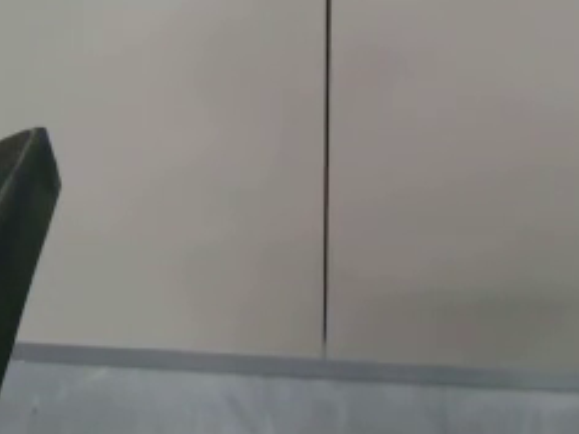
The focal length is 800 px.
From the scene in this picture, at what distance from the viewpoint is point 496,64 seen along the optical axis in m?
0.420

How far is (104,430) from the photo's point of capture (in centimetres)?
72.5

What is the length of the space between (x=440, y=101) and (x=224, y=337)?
31.4cm

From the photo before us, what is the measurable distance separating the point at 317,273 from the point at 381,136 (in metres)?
0.154

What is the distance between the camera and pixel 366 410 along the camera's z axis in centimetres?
72.6

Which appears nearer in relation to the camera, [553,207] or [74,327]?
[553,207]

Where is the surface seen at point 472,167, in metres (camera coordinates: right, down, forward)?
(0.109, -0.030, 0.480)

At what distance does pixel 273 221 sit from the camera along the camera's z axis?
55.5 centimetres

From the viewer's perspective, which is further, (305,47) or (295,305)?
(295,305)

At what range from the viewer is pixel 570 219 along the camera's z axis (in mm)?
509

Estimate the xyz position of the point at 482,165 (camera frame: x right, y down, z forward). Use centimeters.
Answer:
(11.5, -3.1, 47.9)

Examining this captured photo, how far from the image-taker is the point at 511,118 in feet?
1.464

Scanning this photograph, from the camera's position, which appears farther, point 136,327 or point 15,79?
point 136,327

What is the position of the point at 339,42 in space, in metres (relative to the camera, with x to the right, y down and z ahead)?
(0.026, -0.093, 0.422)

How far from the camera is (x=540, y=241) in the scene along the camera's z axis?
52.9 cm

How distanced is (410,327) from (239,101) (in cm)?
26.4

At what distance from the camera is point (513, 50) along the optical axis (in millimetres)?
412

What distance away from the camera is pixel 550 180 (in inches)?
18.90

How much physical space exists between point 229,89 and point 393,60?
101 mm

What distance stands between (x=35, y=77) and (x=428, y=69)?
9.18 inches

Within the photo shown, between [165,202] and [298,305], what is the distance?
14.3 centimetres
